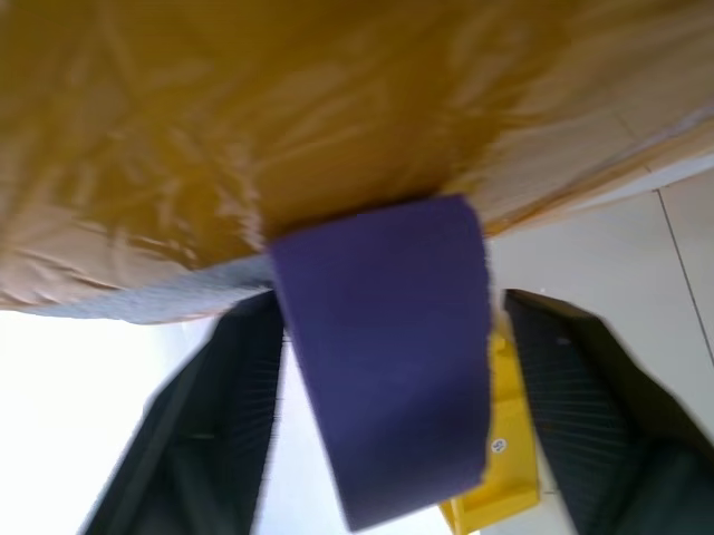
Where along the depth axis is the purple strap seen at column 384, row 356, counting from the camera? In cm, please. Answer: 7.5 cm.
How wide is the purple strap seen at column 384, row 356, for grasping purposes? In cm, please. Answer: 3.3 cm.
